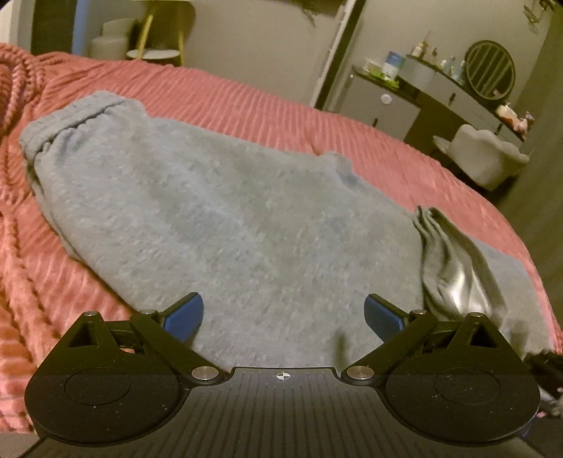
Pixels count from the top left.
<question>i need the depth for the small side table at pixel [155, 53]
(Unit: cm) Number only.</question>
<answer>125.0</answer>
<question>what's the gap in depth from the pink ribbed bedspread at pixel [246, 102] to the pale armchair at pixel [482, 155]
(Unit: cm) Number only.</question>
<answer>62.4</answer>
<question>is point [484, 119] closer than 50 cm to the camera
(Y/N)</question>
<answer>N</answer>
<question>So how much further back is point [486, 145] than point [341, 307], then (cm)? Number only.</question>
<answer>82.1</answer>
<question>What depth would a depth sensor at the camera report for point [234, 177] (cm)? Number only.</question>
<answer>23.9</answer>
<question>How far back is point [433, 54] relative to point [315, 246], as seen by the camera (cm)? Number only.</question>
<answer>93.4</answer>
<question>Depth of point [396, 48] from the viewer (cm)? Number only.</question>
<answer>124.8</answer>
